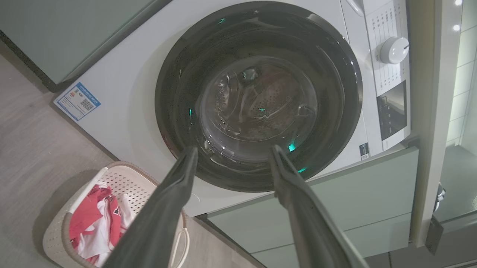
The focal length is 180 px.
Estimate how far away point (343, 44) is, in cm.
34.3
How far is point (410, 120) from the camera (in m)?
0.491
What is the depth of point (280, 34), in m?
0.349
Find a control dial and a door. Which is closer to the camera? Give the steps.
Control dial: at (392, 50), depth ≈ 36.8 cm
Door: at (179, 93), depth ≈ 41.5 cm
Comparison: 36.8 < 41.5
Answer: control dial
